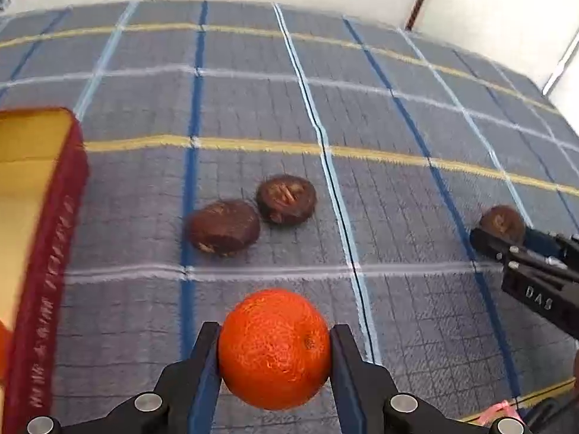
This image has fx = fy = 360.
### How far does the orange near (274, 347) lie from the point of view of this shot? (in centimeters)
about 9.7cm

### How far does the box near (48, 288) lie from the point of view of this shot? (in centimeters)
about 15.9cm

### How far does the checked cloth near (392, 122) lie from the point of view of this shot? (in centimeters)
about 33.1cm

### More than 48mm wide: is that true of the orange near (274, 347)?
no

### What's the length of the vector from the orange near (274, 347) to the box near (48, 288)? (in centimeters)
about 13.1cm

